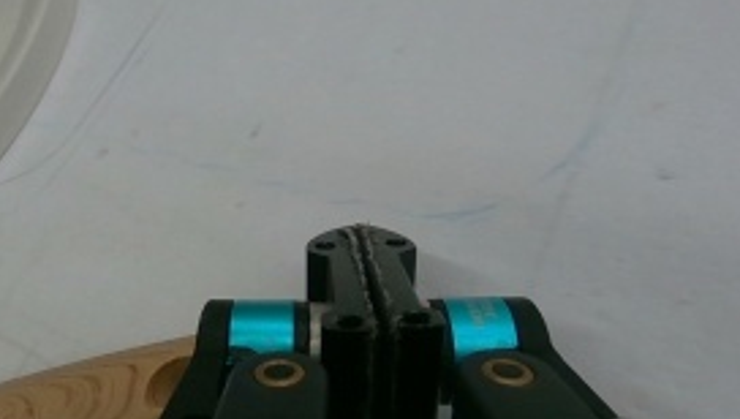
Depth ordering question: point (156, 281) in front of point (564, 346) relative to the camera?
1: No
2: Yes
1

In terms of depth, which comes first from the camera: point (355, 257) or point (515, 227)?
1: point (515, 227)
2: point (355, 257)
2

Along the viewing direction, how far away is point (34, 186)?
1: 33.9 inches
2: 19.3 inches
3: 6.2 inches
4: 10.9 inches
3

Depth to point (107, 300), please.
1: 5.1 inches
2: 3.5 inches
1

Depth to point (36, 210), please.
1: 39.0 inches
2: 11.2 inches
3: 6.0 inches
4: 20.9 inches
3

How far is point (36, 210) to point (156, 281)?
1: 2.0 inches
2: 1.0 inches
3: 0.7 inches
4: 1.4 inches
1

